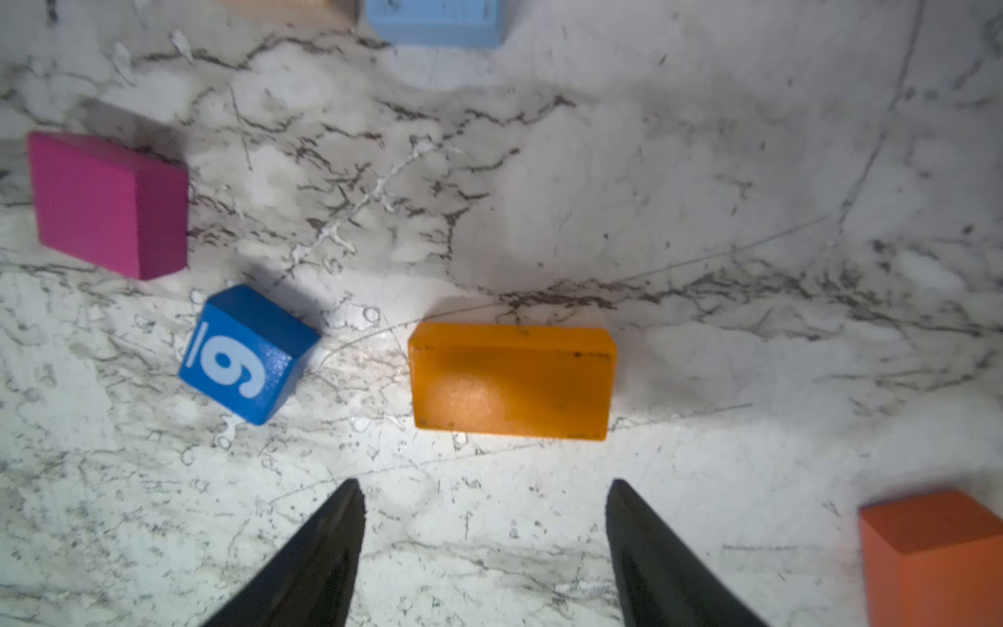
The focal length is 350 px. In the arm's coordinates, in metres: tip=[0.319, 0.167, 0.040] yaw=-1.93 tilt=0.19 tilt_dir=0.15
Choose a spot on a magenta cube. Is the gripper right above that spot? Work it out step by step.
Magenta cube: at (108, 207)
Going straight down, the gripper lands at: (491, 431)
Error right in the image ≈ -0.100 m
Error up in the image ≈ 0.071 m
Image right, in the arm's axes = (cos(yaw), sin(yaw)) = (cos(-1.93), sin(-1.93)) = (-0.352, -0.936)
Image up, in the arm's axes = (-sin(yaw), cos(yaw)) = (0.936, -0.352)
Move = error right * image right + error up * image up = -0.100 * (-0.352, -0.936) + 0.071 * (0.936, -0.352) = (0.102, 0.069) m
Target = tip + move = (0.319, 0.167) + (0.102, 0.069) = (0.421, 0.236) m
Length of the move = sqrt(0.102^2 + 0.069^2) = 0.123 m
Lined up (within 0.02 m)? 0.123 >= 0.02, so no
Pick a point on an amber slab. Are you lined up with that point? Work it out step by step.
Amber slab: at (512, 380)
Going straight down, the gripper lands at: (491, 431)
Error right in the image ≈ 0.007 m
Error up in the image ≈ 0.027 m
Image right, in the arm's axes = (cos(yaw), sin(yaw)) = (cos(-1.93), sin(-1.93)) = (-0.352, -0.936)
Image up, in the arm's axes = (-sin(yaw), cos(yaw)) = (0.936, -0.352)
Move = error right * image right + error up * image up = 0.007 * (-0.352, -0.936) + 0.027 * (0.936, -0.352) = (0.023, -0.016) m
Target = tip + move = (0.319, 0.167) + (0.023, -0.016) = (0.342, 0.151) m
Length of the move = sqrt(0.023^2 + (-0.016)^2) = 0.028 m
Lined up (within 0.02 m)? 0.028 >= 0.02, so no
